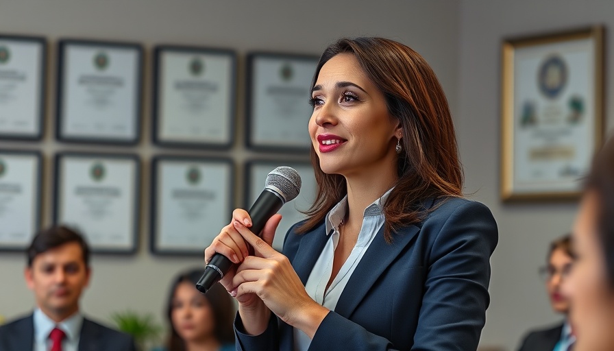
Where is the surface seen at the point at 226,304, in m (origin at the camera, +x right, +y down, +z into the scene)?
(-0.44, 0.71, 4.68)

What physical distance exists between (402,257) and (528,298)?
3.63 meters

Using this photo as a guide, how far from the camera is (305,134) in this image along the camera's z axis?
17.4ft

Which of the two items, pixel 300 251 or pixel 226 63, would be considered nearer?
pixel 300 251

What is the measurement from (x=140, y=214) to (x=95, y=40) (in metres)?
1.06

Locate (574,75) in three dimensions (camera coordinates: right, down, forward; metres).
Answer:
(1.57, -0.59, 5.01)

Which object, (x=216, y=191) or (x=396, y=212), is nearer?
(x=396, y=212)

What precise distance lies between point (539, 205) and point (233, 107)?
1945 millimetres

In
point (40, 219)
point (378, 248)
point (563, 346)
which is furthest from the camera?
point (40, 219)

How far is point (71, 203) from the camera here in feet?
16.4

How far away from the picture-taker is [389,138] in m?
1.89

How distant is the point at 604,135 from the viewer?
486 centimetres

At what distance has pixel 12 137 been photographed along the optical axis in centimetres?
493

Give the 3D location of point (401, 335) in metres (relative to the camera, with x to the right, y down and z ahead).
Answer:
(0.19, 0.32, 1.69)

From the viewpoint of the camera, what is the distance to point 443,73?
5680 mm

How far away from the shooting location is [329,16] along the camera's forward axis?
545 centimetres

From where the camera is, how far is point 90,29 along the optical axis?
5.07 m

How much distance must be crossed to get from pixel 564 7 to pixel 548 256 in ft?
5.10

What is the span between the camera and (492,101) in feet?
17.8

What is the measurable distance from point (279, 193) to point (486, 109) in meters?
3.83

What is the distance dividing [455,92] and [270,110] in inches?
51.0

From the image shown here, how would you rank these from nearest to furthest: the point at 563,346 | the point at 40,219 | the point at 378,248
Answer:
the point at 378,248 < the point at 563,346 < the point at 40,219

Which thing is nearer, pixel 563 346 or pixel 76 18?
pixel 563 346
